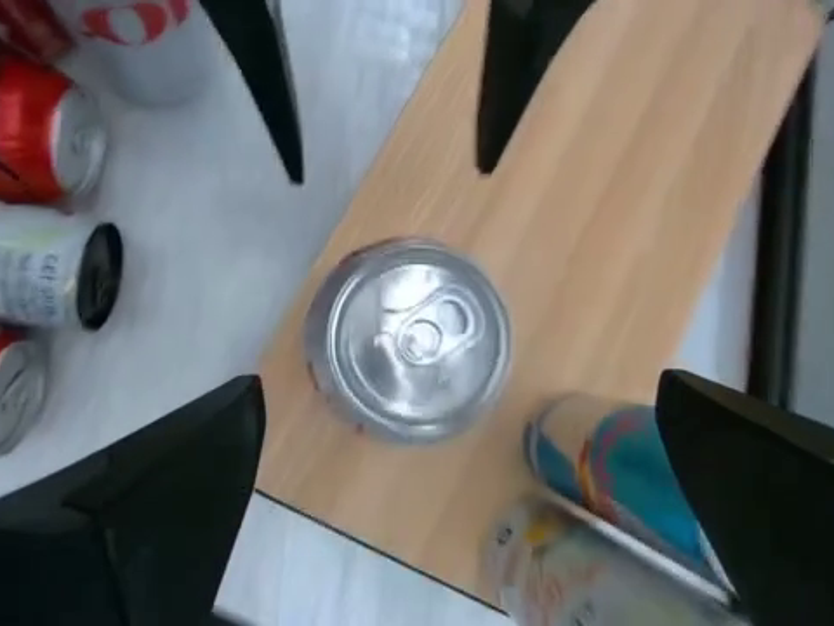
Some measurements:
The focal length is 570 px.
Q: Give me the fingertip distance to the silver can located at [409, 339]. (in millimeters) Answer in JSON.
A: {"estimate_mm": 57}
